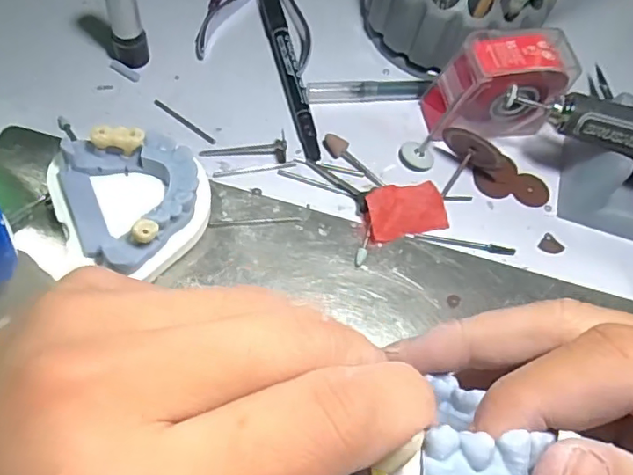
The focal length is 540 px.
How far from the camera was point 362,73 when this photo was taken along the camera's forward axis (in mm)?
323

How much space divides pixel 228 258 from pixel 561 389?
0.531 ft

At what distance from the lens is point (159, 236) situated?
233 millimetres

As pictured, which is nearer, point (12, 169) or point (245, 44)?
point (12, 169)

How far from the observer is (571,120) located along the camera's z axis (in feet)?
0.859

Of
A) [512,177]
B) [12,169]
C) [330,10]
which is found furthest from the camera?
[330,10]

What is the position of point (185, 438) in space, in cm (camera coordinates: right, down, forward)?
(-2.4, 3.6, 9.7)

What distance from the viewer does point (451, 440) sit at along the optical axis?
12.1 centimetres

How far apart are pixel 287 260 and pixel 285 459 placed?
161mm

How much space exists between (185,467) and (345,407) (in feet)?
0.104

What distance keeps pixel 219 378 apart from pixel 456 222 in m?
0.201

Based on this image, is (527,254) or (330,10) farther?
(330,10)

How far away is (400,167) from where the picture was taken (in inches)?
11.63

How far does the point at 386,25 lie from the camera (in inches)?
12.50

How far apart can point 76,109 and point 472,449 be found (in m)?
0.257

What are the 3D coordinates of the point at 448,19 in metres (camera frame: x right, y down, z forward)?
(0.070, -0.115, 0.291)

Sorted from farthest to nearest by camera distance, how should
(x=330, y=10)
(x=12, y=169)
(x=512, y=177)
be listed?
(x=330, y=10) → (x=512, y=177) → (x=12, y=169)

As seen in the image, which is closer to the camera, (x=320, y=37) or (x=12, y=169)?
(x=12, y=169)

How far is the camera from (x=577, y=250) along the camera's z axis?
0.284 metres

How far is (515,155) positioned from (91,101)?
23.5 cm

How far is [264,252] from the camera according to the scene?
258 mm

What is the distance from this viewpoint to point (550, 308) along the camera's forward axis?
163 millimetres

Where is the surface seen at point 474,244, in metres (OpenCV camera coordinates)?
(0.079, 0.004, 0.277)
